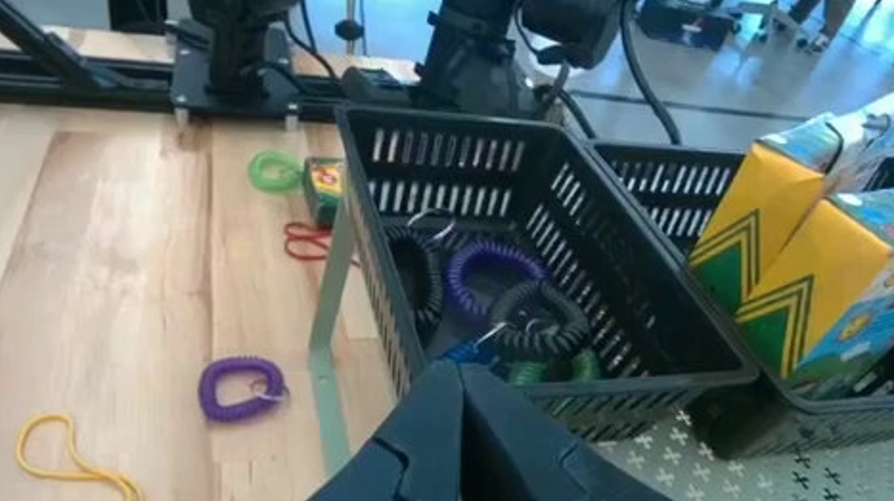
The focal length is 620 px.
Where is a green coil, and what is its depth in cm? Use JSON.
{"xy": [272, 165], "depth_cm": 58.7}
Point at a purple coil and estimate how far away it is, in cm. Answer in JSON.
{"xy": [240, 364], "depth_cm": 40.3}
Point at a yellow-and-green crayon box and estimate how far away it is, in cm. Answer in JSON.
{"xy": [885, 245], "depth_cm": 17.1}
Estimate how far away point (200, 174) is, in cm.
55.4
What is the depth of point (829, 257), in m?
0.183
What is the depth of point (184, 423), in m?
0.369
